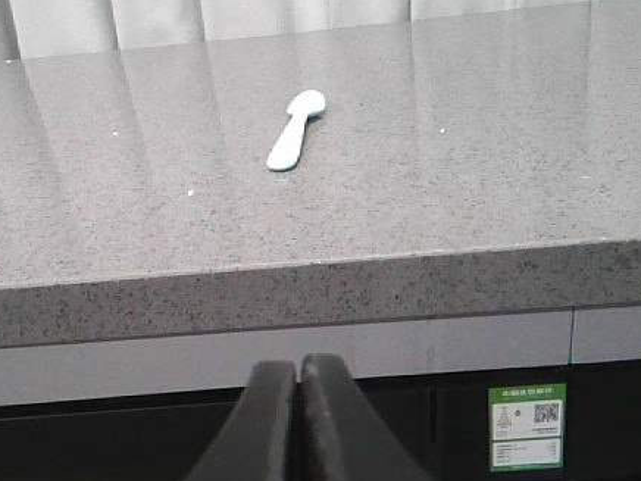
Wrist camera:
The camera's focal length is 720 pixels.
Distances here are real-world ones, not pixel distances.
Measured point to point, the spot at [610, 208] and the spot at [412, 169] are 0.131 meters apart.
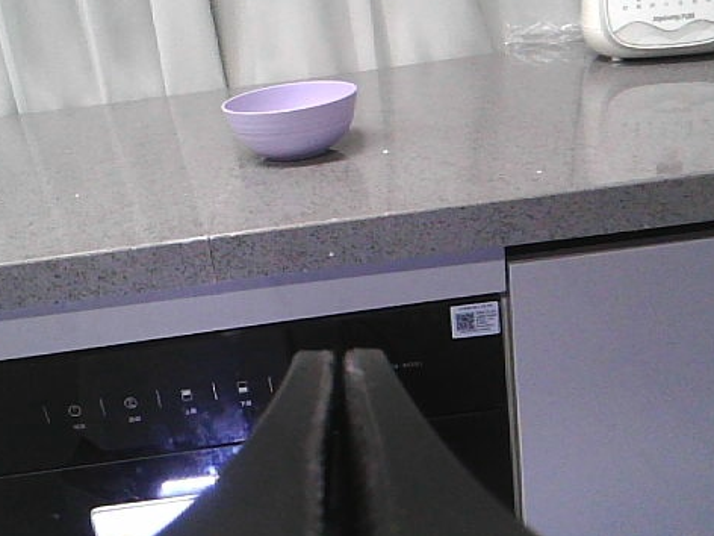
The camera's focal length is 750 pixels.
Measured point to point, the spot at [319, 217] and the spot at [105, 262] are 0.166 meters apart.
